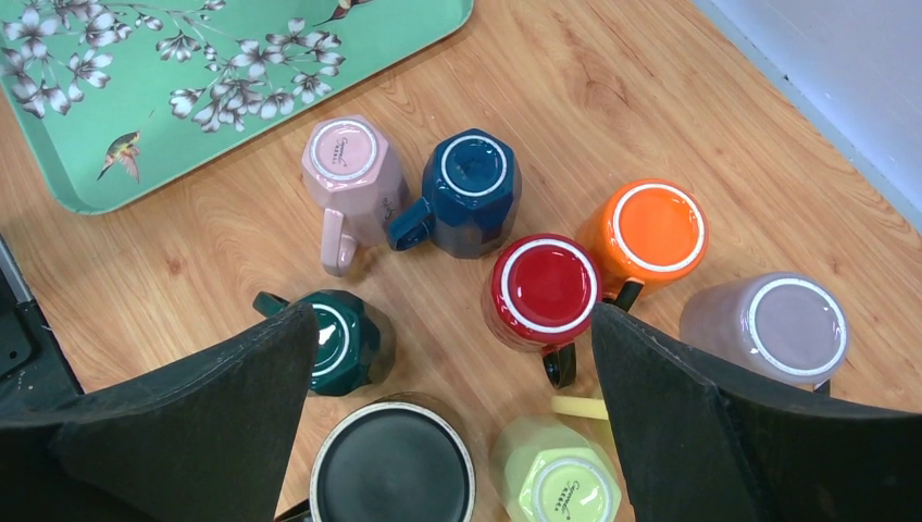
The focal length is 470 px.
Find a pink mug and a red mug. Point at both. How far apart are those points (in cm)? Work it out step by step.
Pink mug: at (350, 162), depth ≈ 33.4 cm
Red mug: at (543, 288), depth ≈ 33.8 cm
Offset in the image plane ≈ 16.5 cm
Depth offset = 33.8 - 33.4 = 0.4 cm
Distance = √(offset in the image plane² + depth offset²) = √(16.5² + 0.4²) = 16.5 cm
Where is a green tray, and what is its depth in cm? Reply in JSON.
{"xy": [148, 82], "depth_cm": 46.3}
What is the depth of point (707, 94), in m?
0.47
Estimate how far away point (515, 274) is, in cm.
34.0
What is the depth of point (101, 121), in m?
0.45
